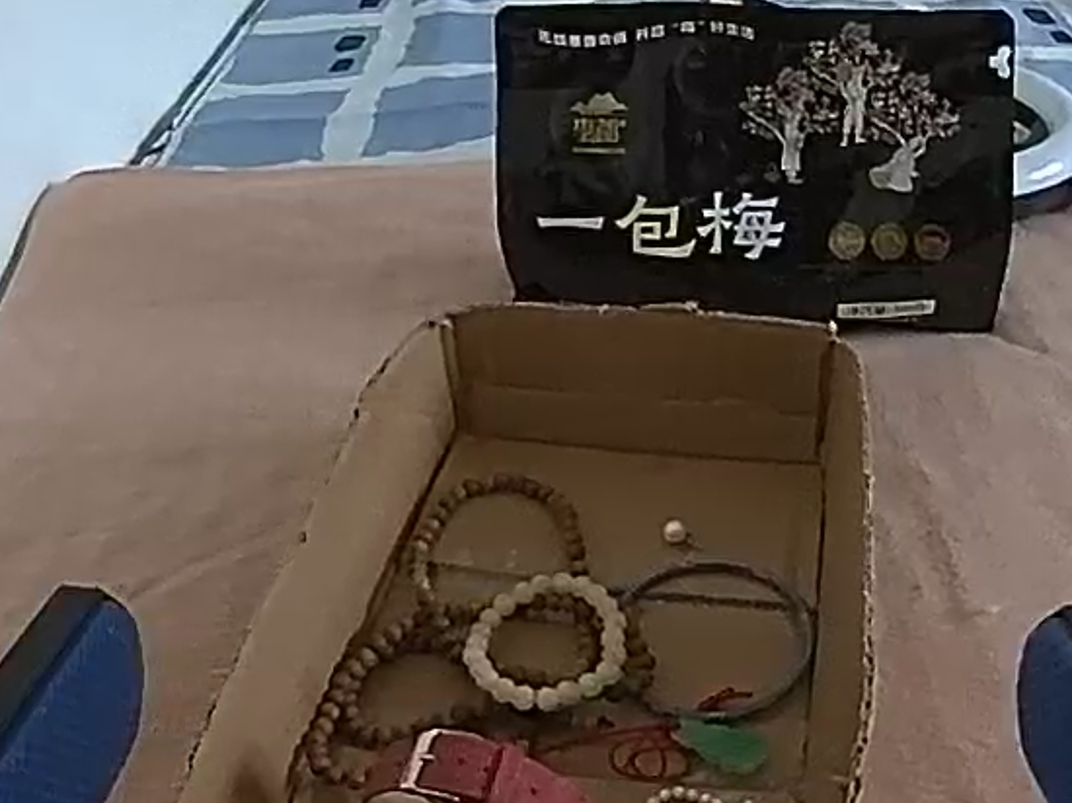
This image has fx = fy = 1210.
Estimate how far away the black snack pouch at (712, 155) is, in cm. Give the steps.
Actual span ≈ 23.4 cm
Edges: (497, 145), (1011, 171)
Apparent span = √((1011 - 497)² + (171 - 145)²) = 515 px
Depth = focal length × actual span / apparent span = 1210 × 23.4 / 515 = 55.0 cm
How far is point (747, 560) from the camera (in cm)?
42.9
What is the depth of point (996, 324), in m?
0.555
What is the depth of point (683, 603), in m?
0.414
